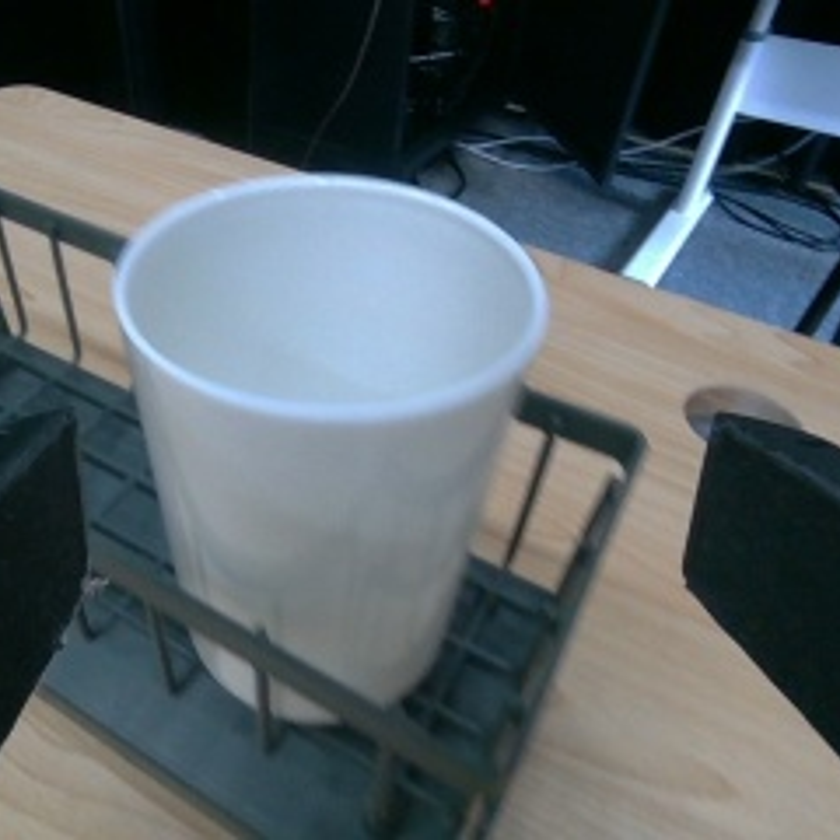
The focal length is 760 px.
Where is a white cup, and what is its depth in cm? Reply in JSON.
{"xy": [334, 421], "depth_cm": 10.9}
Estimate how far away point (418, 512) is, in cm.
12.8
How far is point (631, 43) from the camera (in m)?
1.47
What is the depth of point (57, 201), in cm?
45.5
